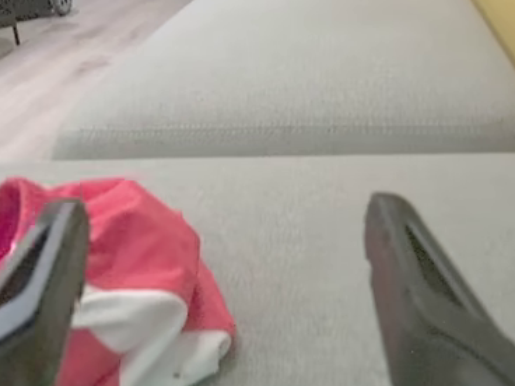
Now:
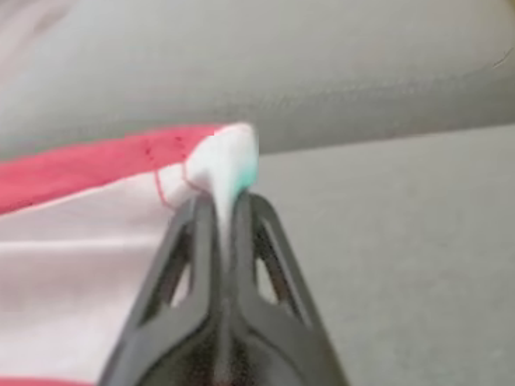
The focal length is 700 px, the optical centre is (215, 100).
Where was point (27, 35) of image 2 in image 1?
[65, 79]
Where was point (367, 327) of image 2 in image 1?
hidden
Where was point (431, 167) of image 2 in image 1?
[459, 163]
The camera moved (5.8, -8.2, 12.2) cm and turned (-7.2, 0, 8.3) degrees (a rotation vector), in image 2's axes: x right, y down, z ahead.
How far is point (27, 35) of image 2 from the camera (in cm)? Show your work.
Same point in image 1: (65, 79)
Lens distortion: small
With the camera's turn undone = (65, 79) rotated by (7.2, 0, -8.3) degrees = (56, 13)
Shift in x = 56 - 27 = 29 px
Pixels from centre = 56 - 215 = -159 px
Depth = (focal length * move right - pixels from centre * move ahead) / shift = (700 * 5.8 - (-159) * 12.2) / 29 = (4060 - (-1939.8)) / 29 = 5999.8 / 29 = 206.9 cm
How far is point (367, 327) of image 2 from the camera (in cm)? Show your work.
Same point in image 1: hidden, so can't triangulate
Depth by eye: about 29.2 cm
